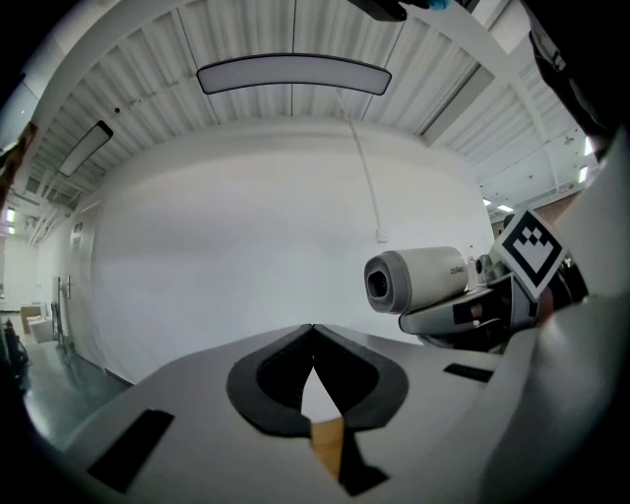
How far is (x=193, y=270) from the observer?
71.8 cm

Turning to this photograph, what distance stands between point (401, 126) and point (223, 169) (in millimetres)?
1528

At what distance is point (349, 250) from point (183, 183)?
1154mm

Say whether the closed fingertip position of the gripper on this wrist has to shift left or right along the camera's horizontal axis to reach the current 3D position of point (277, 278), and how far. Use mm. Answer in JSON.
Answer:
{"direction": "left", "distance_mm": 204}

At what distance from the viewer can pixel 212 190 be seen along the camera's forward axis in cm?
76.4

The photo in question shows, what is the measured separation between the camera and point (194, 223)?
2.417 feet

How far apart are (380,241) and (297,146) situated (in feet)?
2.656

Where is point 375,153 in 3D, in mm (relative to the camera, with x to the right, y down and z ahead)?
(447, -714, 917)

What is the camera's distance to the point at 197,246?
0.730 metres

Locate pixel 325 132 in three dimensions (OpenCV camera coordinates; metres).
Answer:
(0.082, -0.849, 0.890)

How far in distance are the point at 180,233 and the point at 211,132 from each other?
780 millimetres

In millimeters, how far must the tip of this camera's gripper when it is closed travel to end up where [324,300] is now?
716

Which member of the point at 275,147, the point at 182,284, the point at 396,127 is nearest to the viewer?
the point at 182,284

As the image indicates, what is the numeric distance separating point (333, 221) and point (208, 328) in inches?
37.87

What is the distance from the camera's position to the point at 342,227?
0.834 meters

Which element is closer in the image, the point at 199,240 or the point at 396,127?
the point at 199,240

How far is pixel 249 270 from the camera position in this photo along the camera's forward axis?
75.8 centimetres

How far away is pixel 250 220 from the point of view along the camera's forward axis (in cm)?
77.9

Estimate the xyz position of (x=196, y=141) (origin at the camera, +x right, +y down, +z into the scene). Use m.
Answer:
(-0.865, -0.814, 0.770)

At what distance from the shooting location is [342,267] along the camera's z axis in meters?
0.815

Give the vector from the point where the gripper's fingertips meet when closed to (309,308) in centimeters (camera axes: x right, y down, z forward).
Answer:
(-3.1, 25.9, 66.8)

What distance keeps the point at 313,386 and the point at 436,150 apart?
2.180 metres

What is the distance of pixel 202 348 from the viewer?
68.1cm

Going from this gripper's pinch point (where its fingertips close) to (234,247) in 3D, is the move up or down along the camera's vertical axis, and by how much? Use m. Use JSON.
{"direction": "up", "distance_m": 0.074}

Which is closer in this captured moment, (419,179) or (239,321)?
(239,321)

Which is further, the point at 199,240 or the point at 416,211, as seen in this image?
the point at 416,211

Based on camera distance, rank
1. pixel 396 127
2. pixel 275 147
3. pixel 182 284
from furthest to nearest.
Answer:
pixel 396 127 > pixel 275 147 > pixel 182 284
